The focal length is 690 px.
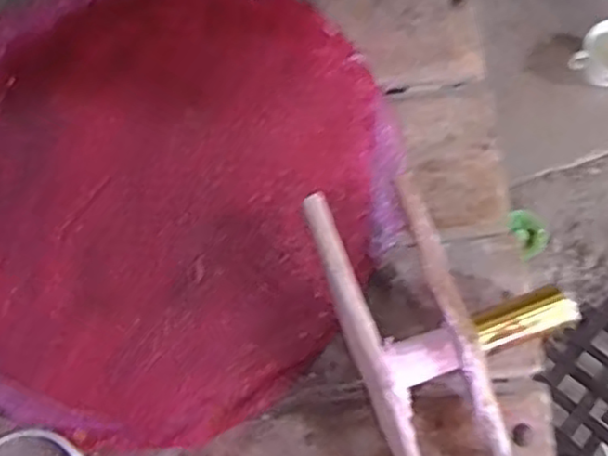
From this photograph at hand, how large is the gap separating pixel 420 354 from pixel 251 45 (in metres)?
0.30

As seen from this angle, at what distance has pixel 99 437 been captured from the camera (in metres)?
0.57

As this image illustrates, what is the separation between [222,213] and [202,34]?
6.41 inches

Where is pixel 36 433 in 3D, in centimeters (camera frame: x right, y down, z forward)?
(-19.9, 15.5, 57.7)

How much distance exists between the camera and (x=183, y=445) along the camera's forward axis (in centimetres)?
56.6

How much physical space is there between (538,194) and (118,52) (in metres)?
0.56

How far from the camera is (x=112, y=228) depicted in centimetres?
60.4

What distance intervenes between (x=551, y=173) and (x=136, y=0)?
568mm

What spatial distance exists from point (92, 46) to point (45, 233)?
0.17 meters

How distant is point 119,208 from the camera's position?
0.61 meters

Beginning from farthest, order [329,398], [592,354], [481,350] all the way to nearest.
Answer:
1. [592,354]
2. [329,398]
3. [481,350]

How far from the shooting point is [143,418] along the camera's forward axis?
1.872 feet

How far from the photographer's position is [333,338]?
0.56 metres

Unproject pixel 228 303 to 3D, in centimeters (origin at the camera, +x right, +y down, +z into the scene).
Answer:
(-5.8, 6.0, 58.1)

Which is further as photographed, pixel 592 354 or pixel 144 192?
pixel 592 354

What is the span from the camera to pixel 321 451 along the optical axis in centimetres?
55.4

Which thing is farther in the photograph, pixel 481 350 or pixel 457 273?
pixel 457 273

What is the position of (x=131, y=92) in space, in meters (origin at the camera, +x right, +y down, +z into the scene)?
(-0.147, -0.120, 0.622)

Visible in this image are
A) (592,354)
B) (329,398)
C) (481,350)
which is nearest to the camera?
(481,350)

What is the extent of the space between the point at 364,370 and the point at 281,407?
96 mm

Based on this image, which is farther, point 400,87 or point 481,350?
point 400,87

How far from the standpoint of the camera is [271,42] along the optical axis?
0.60m

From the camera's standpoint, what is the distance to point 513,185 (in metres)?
0.90
